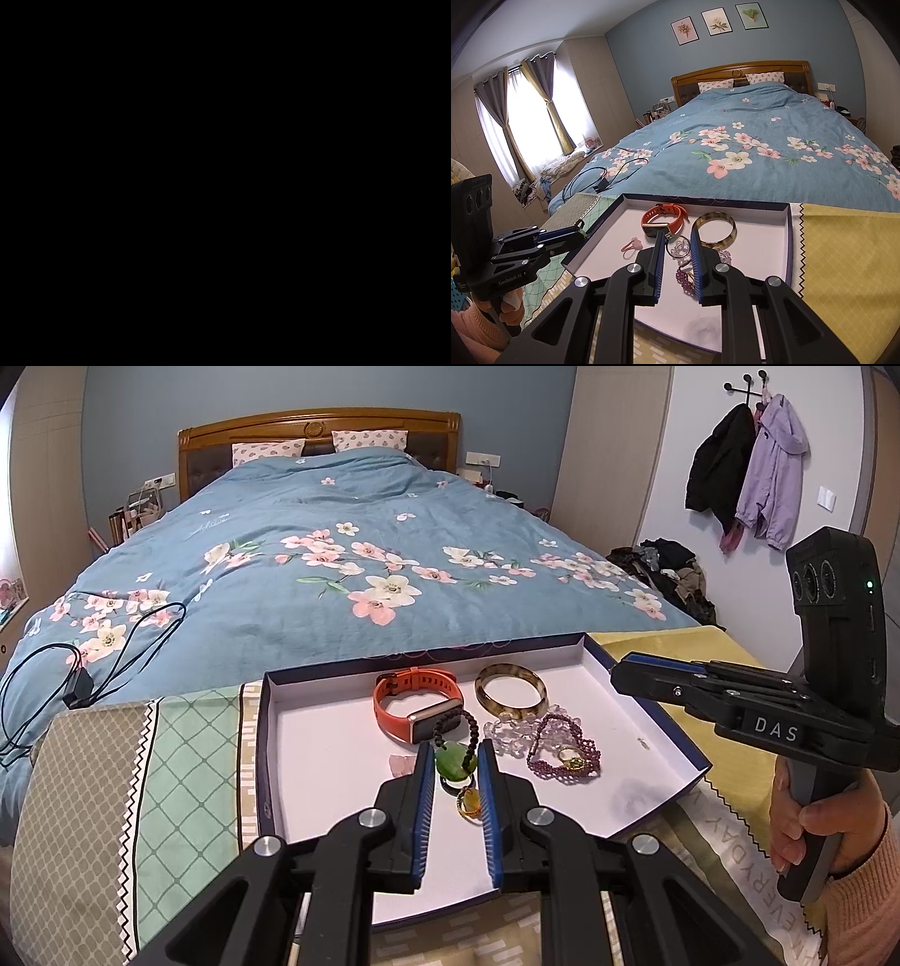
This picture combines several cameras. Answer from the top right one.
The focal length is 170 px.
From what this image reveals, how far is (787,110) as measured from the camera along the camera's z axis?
876 millimetres

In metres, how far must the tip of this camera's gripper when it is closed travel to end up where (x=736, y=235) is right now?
0.118

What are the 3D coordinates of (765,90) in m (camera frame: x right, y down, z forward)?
(0.854, -0.990, 1.277)

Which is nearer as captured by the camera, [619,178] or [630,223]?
[630,223]

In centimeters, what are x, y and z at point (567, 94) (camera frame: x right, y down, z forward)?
(-164.9, -152.3, 190.3)

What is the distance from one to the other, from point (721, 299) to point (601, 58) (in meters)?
3.161

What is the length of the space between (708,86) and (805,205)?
6.547 ft

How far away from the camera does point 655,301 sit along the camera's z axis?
6.5 cm

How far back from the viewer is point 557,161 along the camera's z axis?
1969mm

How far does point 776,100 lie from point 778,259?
150.5 cm

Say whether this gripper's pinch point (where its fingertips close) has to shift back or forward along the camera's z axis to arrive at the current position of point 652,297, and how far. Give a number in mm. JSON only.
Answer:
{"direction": "back", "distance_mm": 65}

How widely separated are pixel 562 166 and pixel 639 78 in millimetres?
1752

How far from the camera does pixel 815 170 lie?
1.222ft

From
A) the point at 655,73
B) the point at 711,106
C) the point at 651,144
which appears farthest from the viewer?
the point at 655,73

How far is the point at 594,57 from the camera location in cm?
182.0

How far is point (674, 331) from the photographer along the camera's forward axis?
0.447 feet

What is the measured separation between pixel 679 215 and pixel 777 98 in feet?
5.054

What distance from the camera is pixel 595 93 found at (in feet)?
6.660

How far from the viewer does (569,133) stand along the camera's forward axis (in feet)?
6.997

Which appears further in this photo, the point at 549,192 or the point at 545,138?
the point at 545,138

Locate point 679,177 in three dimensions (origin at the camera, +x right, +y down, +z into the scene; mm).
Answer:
(9, -49, 504)

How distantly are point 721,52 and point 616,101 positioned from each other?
1762 mm

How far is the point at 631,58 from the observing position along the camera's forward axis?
2.025 m

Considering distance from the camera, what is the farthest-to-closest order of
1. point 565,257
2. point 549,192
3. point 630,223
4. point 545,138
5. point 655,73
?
point 655,73 > point 545,138 > point 549,192 > point 630,223 > point 565,257

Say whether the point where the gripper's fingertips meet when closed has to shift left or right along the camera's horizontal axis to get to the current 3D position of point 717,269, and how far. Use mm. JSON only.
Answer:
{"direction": "right", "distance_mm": 19}

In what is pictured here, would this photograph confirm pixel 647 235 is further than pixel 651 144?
No

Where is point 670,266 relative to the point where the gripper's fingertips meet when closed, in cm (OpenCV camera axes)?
(-0.9, 5.6, 7.7)
